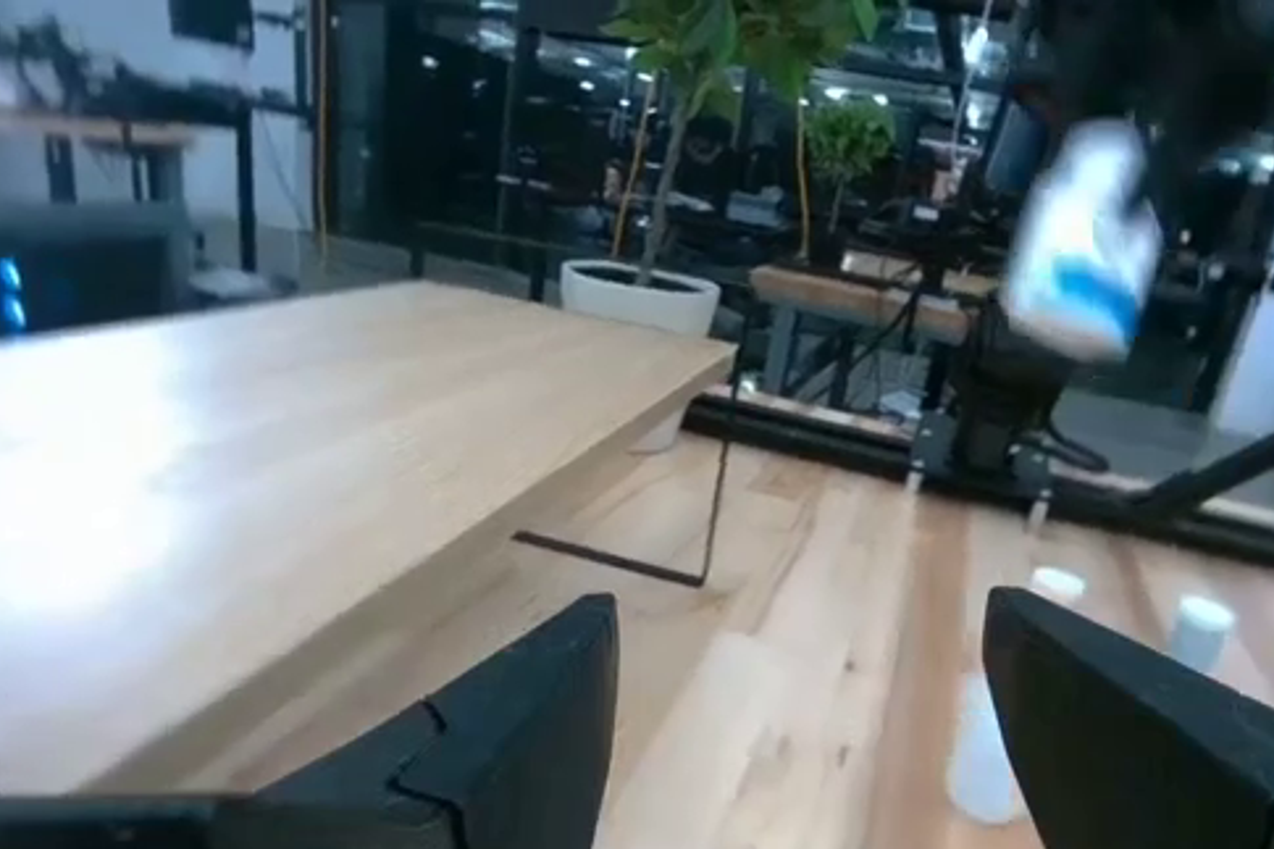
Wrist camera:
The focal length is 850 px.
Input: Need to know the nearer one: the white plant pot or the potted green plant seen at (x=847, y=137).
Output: The white plant pot is nearer the lens.
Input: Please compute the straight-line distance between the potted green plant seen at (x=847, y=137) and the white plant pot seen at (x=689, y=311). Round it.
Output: About 238 centimeters apart.
